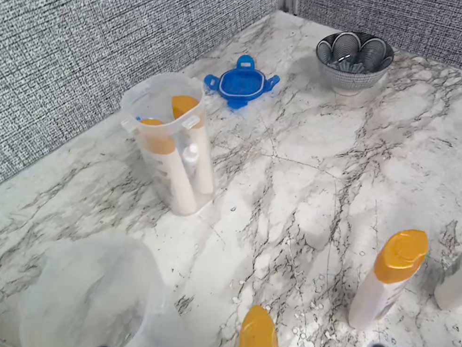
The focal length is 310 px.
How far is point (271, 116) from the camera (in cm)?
47.6
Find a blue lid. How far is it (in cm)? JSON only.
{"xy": [242, 84], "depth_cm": 52.1}
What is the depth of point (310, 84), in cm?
52.1
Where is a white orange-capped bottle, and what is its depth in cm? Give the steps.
Position in the image: (401, 255)
Edges: (372, 268), (402, 289)
Apparent size = sqrt((402 - 372)^2 + (289 - 268)^2) = 37 px
True size: about 2.5 cm
Distance = focal length * true size / apparent size = 310 * 2.5 / 37 = 20.9 cm
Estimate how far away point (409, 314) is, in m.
0.295
